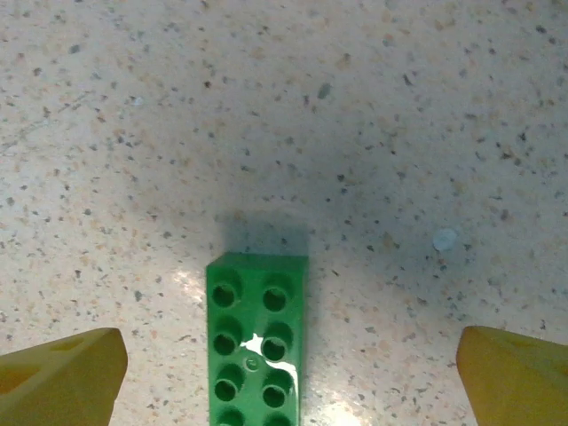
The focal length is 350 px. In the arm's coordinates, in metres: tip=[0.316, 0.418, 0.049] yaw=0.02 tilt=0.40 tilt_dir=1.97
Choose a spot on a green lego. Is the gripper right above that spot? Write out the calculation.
Green lego: at (257, 337)
Spot straight below the gripper: (297, 324)
Offset right in the picture ~ -0.012 m
Offset up in the picture ~ -0.005 m
Picture right, in the arm's axes = (cos(yaw), sin(yaw)) = (cos(0.02), sin(0.02)) = (1.000, 0.020)
Picture up, in the arm's axes = (-sin(yaw), cos(yaw)) = (-0.020, 1.000)
Move = offset right * picture right + offset up * picture up = -0.012 * (1.000, 0.020) + (-0.005) * (-0.020, 1.000) = (-0.012, -0.005) m
New position = tip + move = (0.316, 0.418) + (-0.012, -0.005) = (0.304, 0.413) m
Length of the move = sqrt((-0.012)**2 + (-0.005)**2) = 0.013 m
Lined up (within 0.02 m)? 0.013 < 0.02, so yes
